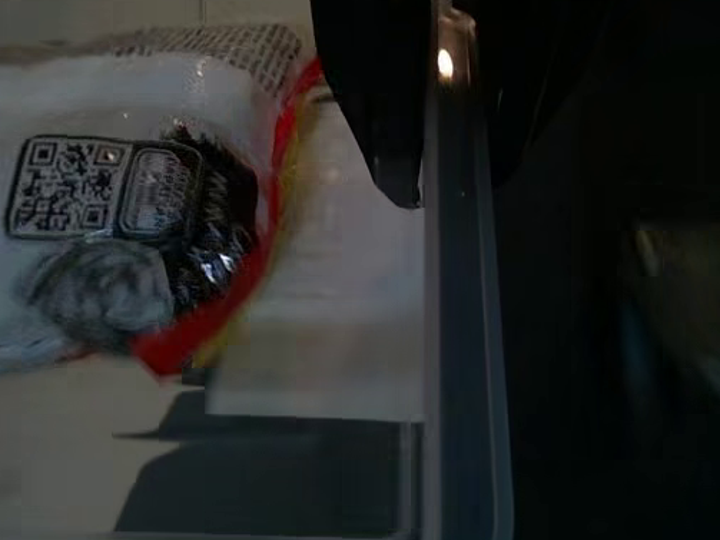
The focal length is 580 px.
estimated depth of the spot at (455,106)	79 mm.
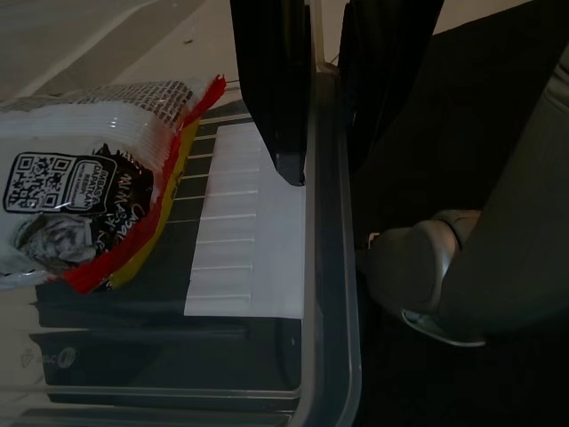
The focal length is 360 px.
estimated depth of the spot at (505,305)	236 mm.
